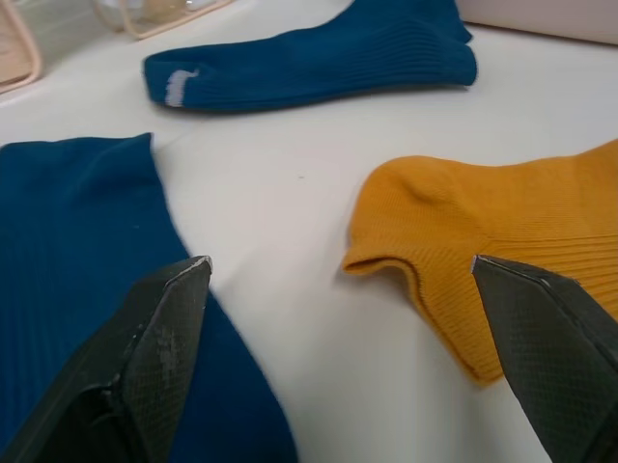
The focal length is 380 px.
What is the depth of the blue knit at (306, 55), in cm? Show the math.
Real size ≈ 19.9 cm
Edge pixels: (145, 75), (469, 35)
Size in pixels = √((469 − 145)² + (75 − 35)²) = 326 px
Depth = focal length × real size ÷ size in pixels = 380 × 19.9 ÷ 326 = 23.2 cm
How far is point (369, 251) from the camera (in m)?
0.130
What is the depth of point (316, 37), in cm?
23.3
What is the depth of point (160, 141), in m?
0.206
